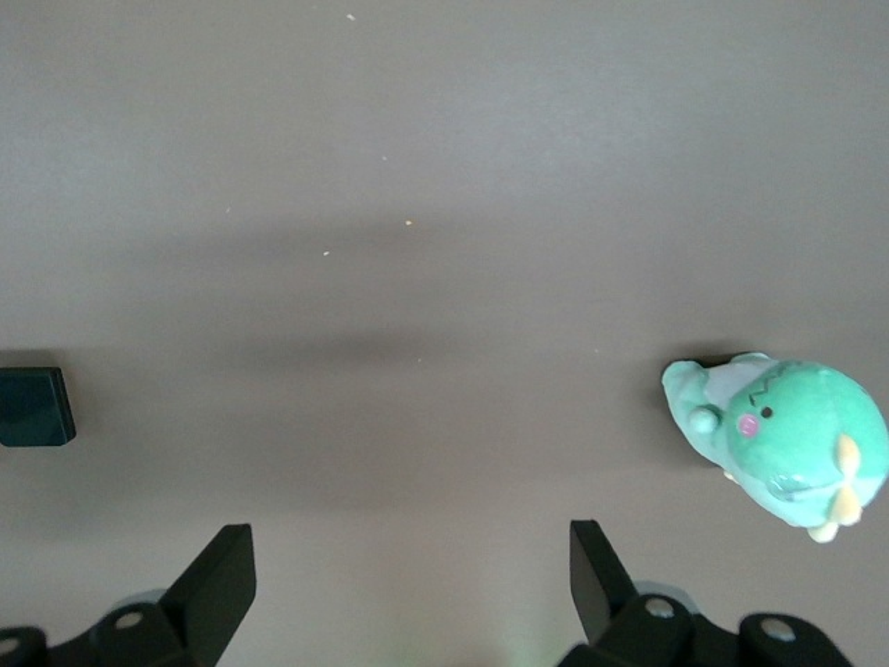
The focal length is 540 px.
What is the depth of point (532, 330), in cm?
52.1
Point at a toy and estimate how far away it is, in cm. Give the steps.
Location: (795, 431)
Endpoints: (735, 480), (821, 365)
Size in pixels = sqrt((821 - 735)^2 + (480 - 365)^2) = 144 px
Physical size: about 10.7 cm
Depth = focal length * physical size / size in pixels = 540 * 10.7 / 144 = 40.1 cm
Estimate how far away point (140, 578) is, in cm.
62.4
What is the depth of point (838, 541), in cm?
57.9
